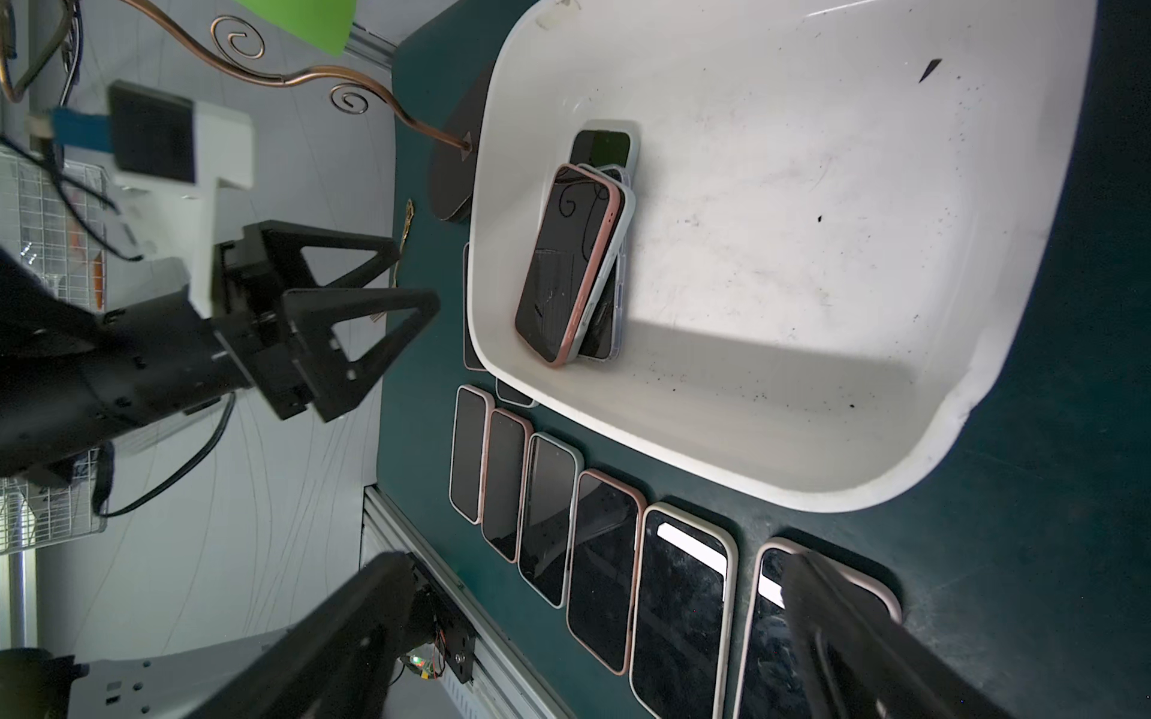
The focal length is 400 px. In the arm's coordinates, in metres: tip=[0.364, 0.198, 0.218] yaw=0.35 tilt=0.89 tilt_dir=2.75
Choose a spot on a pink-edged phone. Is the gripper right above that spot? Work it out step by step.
Pink-edged phone: pixel (581, 211)
Spot straight below the gripper: (774, 488)
Offset right in the picture ≈ -0.153 m
Offset up in the picture ≈ 0.176 m
Picture right, in the arm's axes = (cos(yaw), sin(yaw)) = (cos(0.35), sin(0.35)) = (0.939, 0.343)
Picture up, in the arm's axes = (-sin(yaw), cos(yaw)) = (-0.343, 0.939)
Move = offset right × picture right + offset up × picture up = -0.153 × (0.939, 0.343) + 0.176 × (-0.343, 0.939) = (-0.204, 0.113) m
New position = tip + move = (0.364, 0.198) + (-0.204, 0.113) = (0.160, 0.311) m
Distance to move = √((-0.204)² + 0.113²) = 0.233 m
Lined up (within 0.02 m)? 0.233 ≥ 0.02, so no
